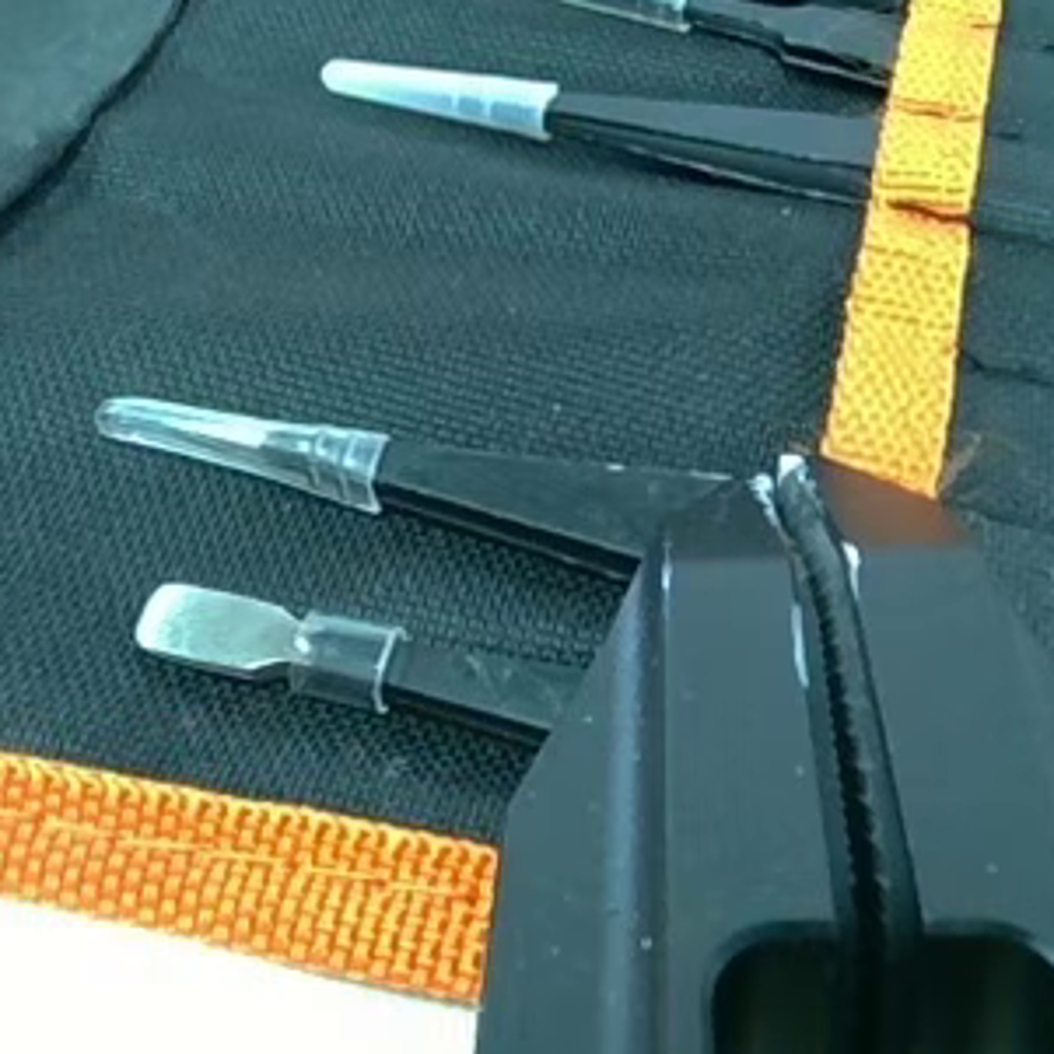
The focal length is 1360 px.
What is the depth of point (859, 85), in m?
0.156
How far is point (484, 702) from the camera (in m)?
0.104
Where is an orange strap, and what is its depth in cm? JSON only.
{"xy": [908, 281], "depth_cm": 13.1}
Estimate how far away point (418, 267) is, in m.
0.137
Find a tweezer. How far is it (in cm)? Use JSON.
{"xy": [824, 40], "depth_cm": 15.7}
